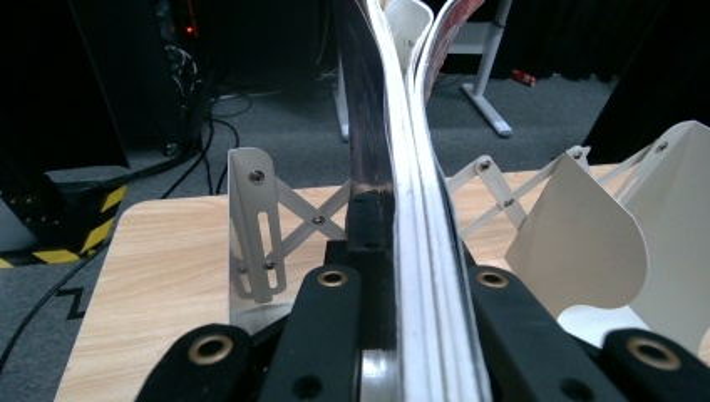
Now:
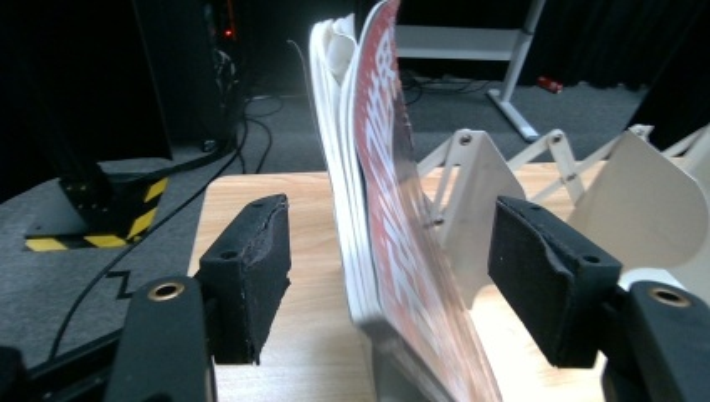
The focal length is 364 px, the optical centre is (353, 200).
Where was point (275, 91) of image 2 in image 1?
[243, 89]
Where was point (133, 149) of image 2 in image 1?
[85, 157]
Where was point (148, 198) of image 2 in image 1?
[104, 208]
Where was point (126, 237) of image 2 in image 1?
[79, 251]
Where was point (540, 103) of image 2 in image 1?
[513, 96]
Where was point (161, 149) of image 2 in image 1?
[115, 158]
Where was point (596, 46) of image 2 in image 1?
[568, 37]
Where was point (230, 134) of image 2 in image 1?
[193, 137]
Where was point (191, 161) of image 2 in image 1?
[151, 167]
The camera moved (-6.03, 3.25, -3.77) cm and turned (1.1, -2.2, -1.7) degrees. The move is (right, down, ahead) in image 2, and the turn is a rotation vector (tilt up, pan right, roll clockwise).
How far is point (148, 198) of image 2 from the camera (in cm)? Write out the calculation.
Same point in image 1: (104, 208)
Lens distortion: small
With the camera's turn undone = (104, 208) rotated by (-1.1, 2.2, 1.7) degrees = (124, 208)
Shift in x = 124 - 148 = -24 px
Pixels from centre = 124 - 353 = -229 px
Depth = (focal length * move right - pixels from centre * move ahead) / shift = (364 * (-6.03) - (-229) * (-3.77)) / (-24) = (-2194.92 - 863.33) / (-24) = -3058.25 / (-24) = 127.4 cm
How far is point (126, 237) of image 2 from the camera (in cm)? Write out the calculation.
Same point in image 1: (79, 251)
Lens distortion: small
With the camera's turn undone = (79, 251) rotated by (-1.1, 2.2, 1.7) degrees = (98, 249)
Shift in x = 98 - 126 = -28 px
Pixels from centre = 98 - 353 = -255 px
Depth = (focal length * move right - pixels from centre * move ahead) / shift = (364 * (-6.03) - (-255) * (-3.77)) / (-28) = (-2194.92 - 961.35) / (-28) = -3156.27 / (-28) = 112.7 cm
